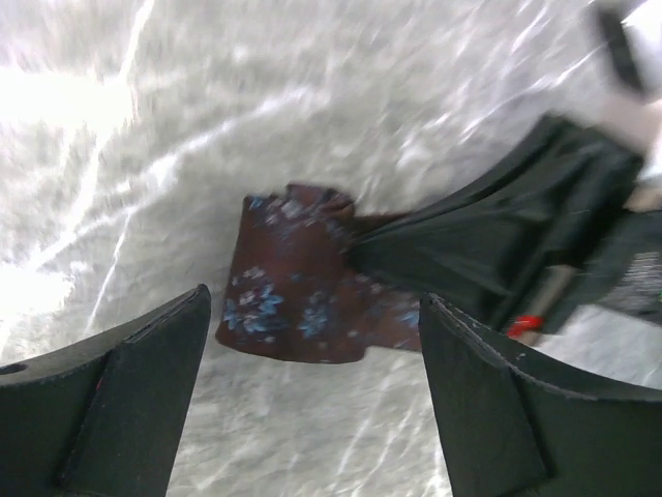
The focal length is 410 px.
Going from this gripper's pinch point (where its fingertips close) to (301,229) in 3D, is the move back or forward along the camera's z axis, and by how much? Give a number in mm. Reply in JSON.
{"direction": "forward", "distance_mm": 34}

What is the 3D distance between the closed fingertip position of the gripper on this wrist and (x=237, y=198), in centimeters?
8.0

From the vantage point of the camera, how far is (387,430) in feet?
0.89

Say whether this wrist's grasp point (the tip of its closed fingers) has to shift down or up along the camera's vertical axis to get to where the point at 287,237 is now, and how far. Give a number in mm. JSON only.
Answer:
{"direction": "up", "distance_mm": 24}

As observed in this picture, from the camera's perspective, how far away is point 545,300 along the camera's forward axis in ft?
0.59

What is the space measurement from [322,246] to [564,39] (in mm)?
230

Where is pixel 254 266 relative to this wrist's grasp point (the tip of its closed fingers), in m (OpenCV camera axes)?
(-0.027, -0.011, 0.029)

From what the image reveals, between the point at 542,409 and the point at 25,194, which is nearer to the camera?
the point at 542,409

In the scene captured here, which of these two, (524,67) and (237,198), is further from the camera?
(524,67)

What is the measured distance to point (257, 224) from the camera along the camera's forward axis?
179 mm

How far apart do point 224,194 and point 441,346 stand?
0.425ft

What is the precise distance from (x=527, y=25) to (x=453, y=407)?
25.6cm

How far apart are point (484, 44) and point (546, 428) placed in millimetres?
248

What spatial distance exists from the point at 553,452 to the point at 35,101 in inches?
8.09

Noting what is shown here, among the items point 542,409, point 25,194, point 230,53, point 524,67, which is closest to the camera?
point 542,409

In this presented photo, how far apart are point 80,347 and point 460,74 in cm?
24.1

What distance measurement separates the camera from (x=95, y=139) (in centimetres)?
17.3

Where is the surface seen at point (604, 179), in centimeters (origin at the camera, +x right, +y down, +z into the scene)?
(10.7, -2.8, 15.6)

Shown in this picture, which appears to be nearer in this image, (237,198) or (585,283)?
(585,283)

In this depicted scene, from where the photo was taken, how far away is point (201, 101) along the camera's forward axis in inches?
7.39

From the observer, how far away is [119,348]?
90 millimetres

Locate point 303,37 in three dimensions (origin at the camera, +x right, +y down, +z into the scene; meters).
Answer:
(-0.013, -0.107, 0.201)

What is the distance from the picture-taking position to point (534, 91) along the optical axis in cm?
27.0

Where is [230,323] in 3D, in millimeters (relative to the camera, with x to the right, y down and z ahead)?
(-44, 32, 179)

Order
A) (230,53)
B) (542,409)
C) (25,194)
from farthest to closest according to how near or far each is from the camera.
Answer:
(230,53), (25,194), (542,409)

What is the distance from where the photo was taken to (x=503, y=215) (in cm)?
18.0

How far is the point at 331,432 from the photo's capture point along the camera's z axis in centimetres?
25.4
